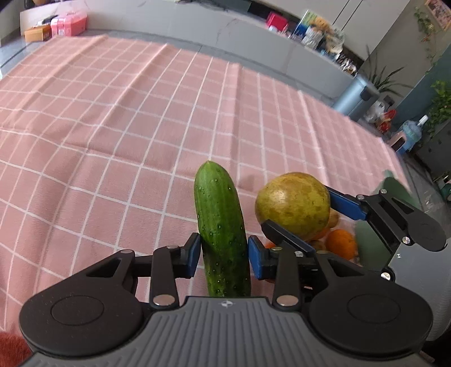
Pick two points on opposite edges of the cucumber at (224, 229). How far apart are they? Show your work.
True span ~ 3.0 cm
Edge pixels: (199, 233), (244, 226)
Span in pixels = sqrt((244 - 199)**2 + (233 - 226)**2) = 46 px
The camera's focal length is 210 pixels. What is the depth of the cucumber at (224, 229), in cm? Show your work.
Depth = focal length * true span / span in pixels = 210 * 3.0 / 46 = 13.7 cm
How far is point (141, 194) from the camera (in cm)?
21.0
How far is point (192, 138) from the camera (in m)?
0.27
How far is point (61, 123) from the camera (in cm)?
21.0
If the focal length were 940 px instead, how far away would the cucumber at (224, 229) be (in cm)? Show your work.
Depth = focal length * true span / span in pixels = 940 * 3.0 / 46 = 61.3 cm
